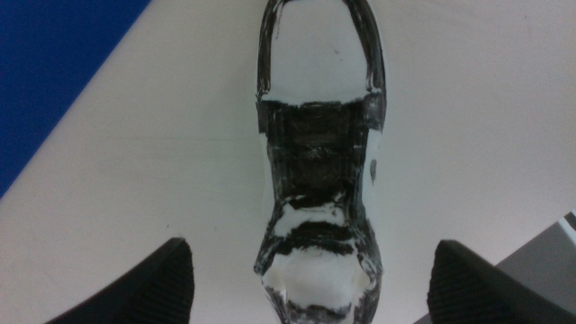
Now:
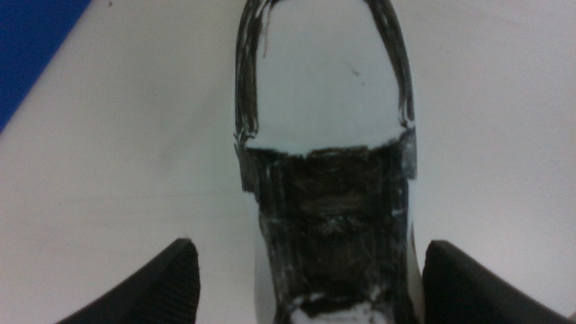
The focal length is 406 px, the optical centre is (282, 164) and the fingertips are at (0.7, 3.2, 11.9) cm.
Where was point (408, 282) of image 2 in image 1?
[362, 193]
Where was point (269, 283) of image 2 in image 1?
[271, 189]
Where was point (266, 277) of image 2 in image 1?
[270, 186]
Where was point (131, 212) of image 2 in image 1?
[178, 150]
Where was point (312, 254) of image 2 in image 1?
[299, 171]
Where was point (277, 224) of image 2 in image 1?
[278, 150]
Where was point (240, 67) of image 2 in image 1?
[261, 45]
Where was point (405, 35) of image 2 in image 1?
[380, 30]
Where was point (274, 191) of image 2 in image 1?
[278, 128]
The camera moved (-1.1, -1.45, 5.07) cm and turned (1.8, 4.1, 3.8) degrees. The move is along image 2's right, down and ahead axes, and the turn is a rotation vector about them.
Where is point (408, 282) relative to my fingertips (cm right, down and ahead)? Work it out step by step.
In image 1: (362, 193)
Lens distortion: small
With the camera's turn undone = (362, 193) rotated by (-1.8, -4.1, -3.8) degrees = (335, 201)
Parallax in y = 201 − 282 = -81 px
Pixels from centre = 201 − 164 = 37 px
Depth = (focal length × move down − pixels from centre × move ahead) / parallax = (406 × (-1.45) − 37 × 5.07) / (-81) = (-588.7 − 187.59) / (-81) = -776.29 / (-81) = 9.6 cm
Right of the camera = (x − centre x) × depth / focal length = (408 − 282) × 9.6 / 406 = 3.0 cm
Down from the camera = (y − centre y) × depth / focal length = (282 − 164) × 9.6 / 406 = 2.8 cm
Offset = (right, down, depth) − fingertips = (3.0, 2.8, 9.6) − (0.7, 3.2, 11.9) = (2.3, -0.4, -2.3) cm
Between the fingers? maybe
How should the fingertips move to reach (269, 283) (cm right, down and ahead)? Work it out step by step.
In image 1: (271, 189)
Lens distortion: small
With the camera's turn undone = (271, 189) rotated by (-1.8, -4.1, -3.8) degrees = (244, 204)
Parallax in y = 204 − 283 = -79 px
Pixels from centre = 204 − 164 = 40 px
Depth = (focal length × move down − pixels from centre × move ahead) / parallax = (406 × (-1.45) − 40 × 5.07) / (-79) = (-588.7 − 202.8) / (-79) = -791.5 / (-79) = 10.0 cm
Right of the camera = (x − centre x) × depth / focal length = (269 − 282) × 10.0 / 406 = -0.3 cm
Down from the camera = (y − centre y) × depth / focal length = (283 − 164) × 10.0 / 406 = 2.9 cm
Offset = (right, down, depth) − fingertips = (-0.3, 2.9, 10.0) − (0.7, 3.2, 11.9) = (-1.0, -0.3, -1.9) cm
Between the fingers? yes
